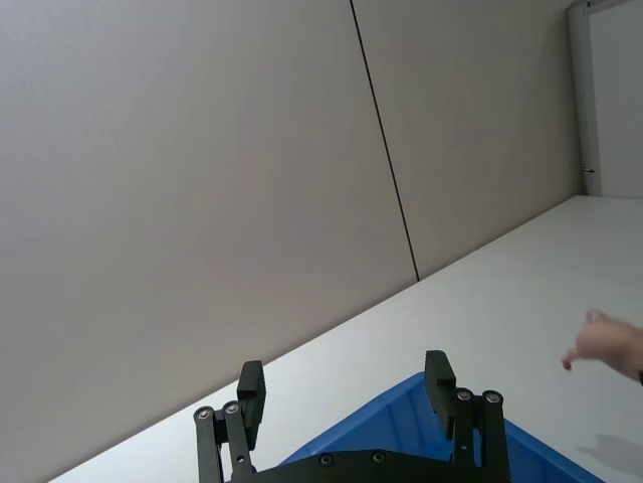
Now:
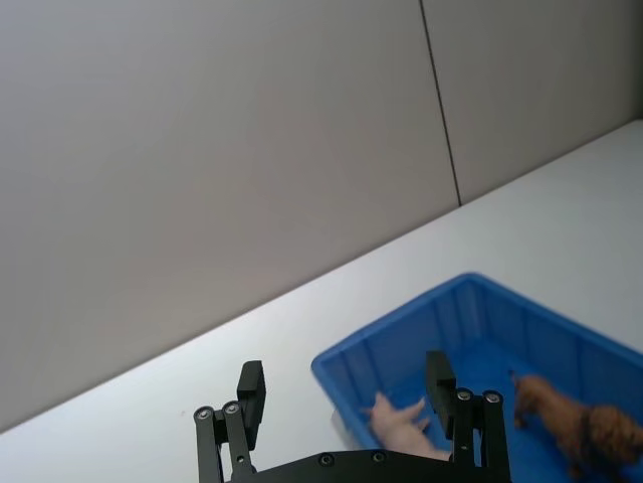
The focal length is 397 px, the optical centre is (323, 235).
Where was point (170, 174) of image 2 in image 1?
[109, 258]
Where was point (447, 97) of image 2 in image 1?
[400, 175]
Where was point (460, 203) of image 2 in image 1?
[418, 278]
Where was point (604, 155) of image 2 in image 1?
[550, 230]
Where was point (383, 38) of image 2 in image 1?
[335, 121]
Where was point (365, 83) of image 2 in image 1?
[318, 163]
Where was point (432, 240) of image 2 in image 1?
[390, 320]
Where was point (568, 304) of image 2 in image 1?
[528, 397]
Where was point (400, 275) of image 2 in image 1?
[357, 360]
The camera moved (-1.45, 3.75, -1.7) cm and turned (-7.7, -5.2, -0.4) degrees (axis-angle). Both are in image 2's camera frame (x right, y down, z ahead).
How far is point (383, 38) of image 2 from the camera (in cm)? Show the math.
Same point in image 1: (335, 121)
Lens distortion: small
Without the rotation = (335, 121) rotated by (7.7, 5.2, 0.4) degrees = (374, 60)
Parallax in y = 60 - 38 = 22 px
Pixels from centre = 60 - 235 = -175 px
Depth = (focal length * move down - pixels from centre * move ahead) / parallax = (397 * 3.75 - (-175) * (-1.7)) / 22 = (1488.75 - 297.5) / 22 = 1191.25 / 22 = 54.1 cm
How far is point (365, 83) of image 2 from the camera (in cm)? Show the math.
Same point in image 1: (318, 163)
Lens distortion: small
Without the rotation = (318, 163) rotated by (7.7, 5.2, 0.4) degrees = (355, 106)
Parallax in y = 106 - 83 = 23 px
Pixels from centre = 106 - 235 = -129 px
Depth = (focal length * move down - pixels from centre * move ahead) / parallax = (397 * 3.75 - (-129) * (-1.7)) / 23 = (1488.75 - 219.3) / 23 = 1269.45 / 23 = 55.2 cm
